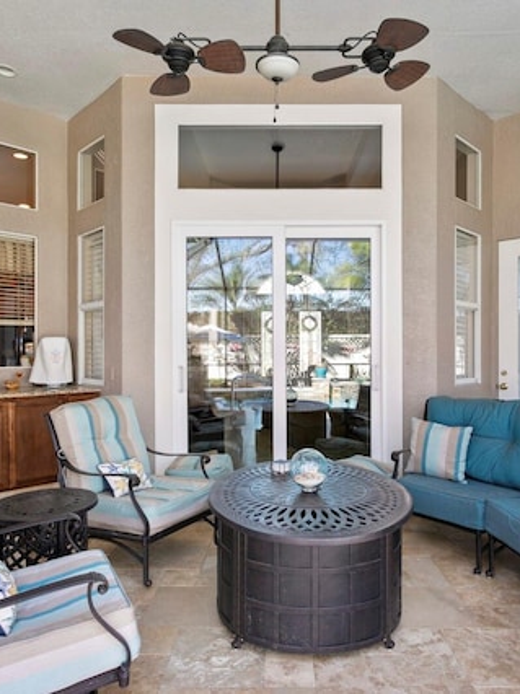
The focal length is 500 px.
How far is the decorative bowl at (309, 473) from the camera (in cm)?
262.5
